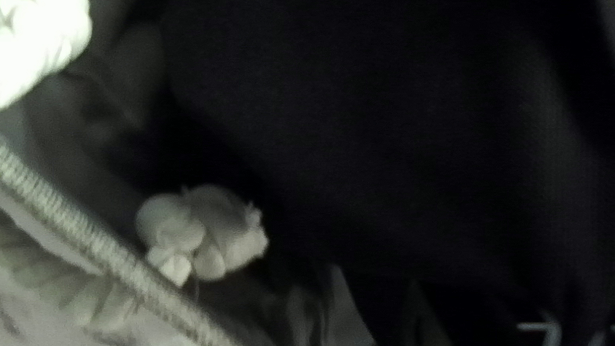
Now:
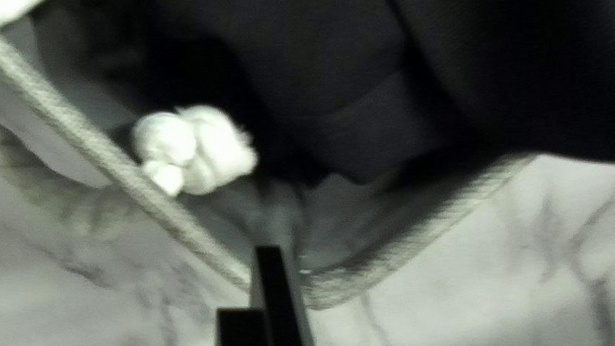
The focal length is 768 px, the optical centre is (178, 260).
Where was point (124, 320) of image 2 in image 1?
out of view
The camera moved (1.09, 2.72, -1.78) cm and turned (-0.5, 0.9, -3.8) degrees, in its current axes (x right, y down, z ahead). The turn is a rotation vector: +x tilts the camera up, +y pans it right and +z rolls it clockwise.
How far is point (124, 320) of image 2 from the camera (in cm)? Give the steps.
In image 1: out of view, so can't triangulate
Estimated depth ≈ 39.9 cm
